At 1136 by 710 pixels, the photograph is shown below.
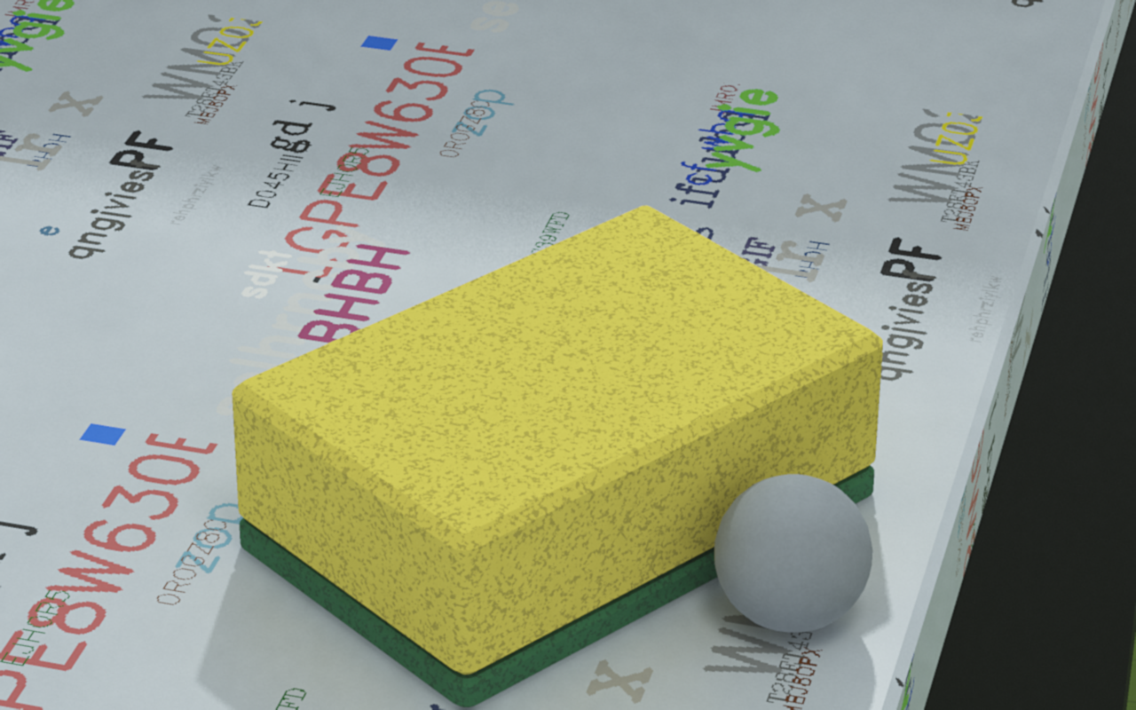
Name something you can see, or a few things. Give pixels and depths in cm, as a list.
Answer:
- ball (792, 553): 55.7 cm

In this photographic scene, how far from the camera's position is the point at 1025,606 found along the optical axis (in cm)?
110.3

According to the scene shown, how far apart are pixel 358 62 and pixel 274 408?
19.5 centimetres

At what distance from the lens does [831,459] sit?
0.593 meters

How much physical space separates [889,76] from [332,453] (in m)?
0.230

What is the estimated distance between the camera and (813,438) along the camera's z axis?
587 mm

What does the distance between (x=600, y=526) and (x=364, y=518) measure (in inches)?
1.53

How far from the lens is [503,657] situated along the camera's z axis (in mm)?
557

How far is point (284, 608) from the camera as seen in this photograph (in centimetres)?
57.8

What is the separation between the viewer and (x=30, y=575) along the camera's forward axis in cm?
58.6

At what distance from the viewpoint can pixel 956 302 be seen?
26.16 inches

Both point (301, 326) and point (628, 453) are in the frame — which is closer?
point (628, 453)

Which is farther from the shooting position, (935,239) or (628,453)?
(935,239)

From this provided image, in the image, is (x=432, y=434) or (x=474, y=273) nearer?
(x=432, y=434)

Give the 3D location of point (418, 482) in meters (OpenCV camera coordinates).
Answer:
(-0.024, 0.021, 0.550)

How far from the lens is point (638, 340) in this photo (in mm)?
587

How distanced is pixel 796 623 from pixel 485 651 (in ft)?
0.174

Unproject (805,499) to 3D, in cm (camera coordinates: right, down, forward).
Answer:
(3.9, 2.4, 56.1)
